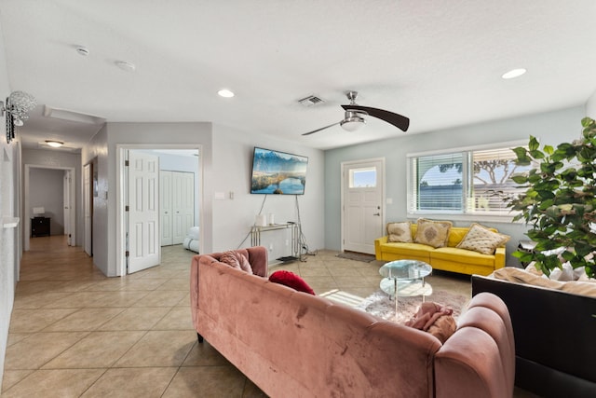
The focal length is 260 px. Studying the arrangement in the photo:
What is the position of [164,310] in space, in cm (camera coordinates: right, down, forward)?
(-148, 124, 287)

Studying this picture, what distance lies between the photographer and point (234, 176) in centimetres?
441

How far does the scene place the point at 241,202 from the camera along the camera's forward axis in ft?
14.9

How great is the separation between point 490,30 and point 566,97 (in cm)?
226

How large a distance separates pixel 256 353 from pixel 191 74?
252 centimetres

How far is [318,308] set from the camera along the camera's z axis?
1170 millimetres

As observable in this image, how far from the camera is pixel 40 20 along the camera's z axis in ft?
5.91

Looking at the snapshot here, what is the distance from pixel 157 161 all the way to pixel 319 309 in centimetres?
474

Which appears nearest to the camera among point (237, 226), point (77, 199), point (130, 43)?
point (130, 43)

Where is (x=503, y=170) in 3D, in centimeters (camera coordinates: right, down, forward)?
(323, -45, 407)

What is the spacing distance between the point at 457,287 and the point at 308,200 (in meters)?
3.30

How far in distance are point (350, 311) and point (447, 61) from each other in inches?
93.4

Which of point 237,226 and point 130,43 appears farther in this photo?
point 237,226

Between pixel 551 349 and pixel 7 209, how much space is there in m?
4.38

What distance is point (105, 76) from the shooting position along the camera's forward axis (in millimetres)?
2598

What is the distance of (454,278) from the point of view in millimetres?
3996

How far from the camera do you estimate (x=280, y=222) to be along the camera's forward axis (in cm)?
530

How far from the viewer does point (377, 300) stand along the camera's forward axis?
3100 mm

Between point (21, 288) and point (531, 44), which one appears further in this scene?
point (21, 288)

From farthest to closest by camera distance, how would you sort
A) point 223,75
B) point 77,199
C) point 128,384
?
point 77,199 > point 223,75 > point 128,384

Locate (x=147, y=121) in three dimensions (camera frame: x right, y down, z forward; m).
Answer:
(-2.37, -1.22, 4.07)

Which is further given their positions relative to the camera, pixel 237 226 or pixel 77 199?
pixel 77 199

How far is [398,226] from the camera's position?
15.5ft
